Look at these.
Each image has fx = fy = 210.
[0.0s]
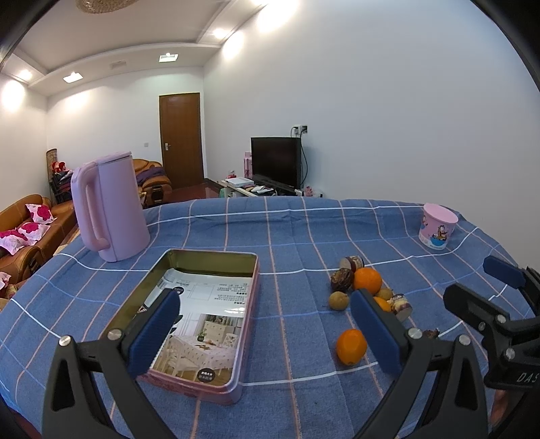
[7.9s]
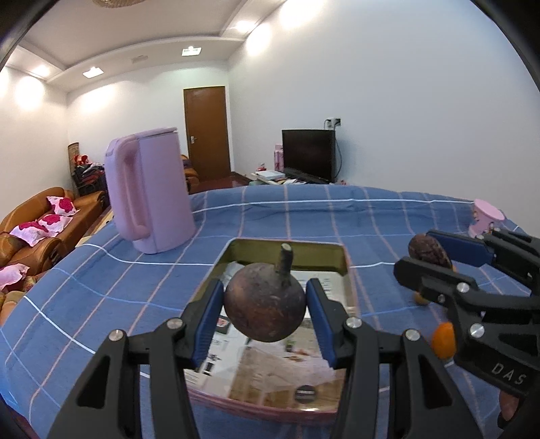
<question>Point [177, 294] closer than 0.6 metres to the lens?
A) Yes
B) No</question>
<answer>A</answer>
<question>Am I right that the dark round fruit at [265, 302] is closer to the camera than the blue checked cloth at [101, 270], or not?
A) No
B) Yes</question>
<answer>B</answer>
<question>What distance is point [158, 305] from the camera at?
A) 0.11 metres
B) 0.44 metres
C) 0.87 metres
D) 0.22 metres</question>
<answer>D</answer>
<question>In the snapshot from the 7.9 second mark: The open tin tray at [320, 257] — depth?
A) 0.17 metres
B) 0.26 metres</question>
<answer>B</answer>
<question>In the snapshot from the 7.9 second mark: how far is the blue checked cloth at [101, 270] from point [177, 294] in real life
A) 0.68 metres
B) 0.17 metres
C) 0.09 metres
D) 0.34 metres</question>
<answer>B</answer>
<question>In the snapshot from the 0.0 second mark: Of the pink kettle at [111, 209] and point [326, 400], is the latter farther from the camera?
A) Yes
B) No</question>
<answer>B</answer>
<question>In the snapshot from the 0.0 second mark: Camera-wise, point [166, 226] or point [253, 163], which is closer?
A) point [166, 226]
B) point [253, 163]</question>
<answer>A</answer>
